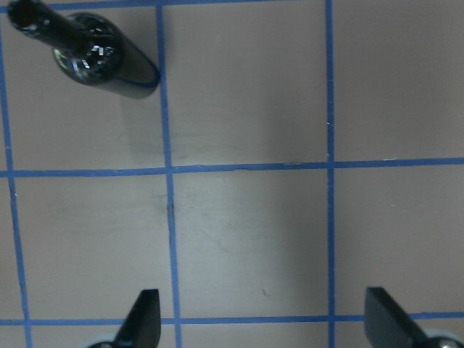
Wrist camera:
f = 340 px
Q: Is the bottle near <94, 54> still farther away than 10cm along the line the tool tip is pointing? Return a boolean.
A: True
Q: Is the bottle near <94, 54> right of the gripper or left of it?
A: That's left.
